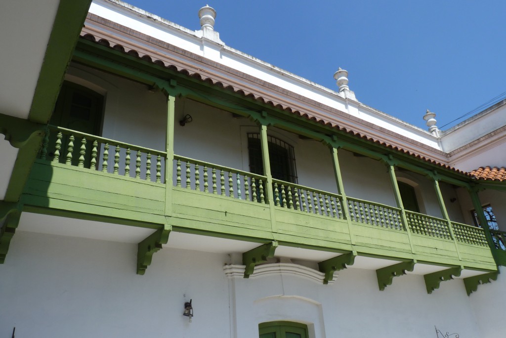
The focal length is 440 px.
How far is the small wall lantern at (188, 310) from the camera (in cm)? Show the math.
Edge pixels: (190, 298), (190, 322)
True span ≈ 38.0 cm
Span in the image = 322 - 298 = 24 px
Distance from the camera = focal length × true span / span in the image = 440 × 38.0 / 24 = 696.7 cm
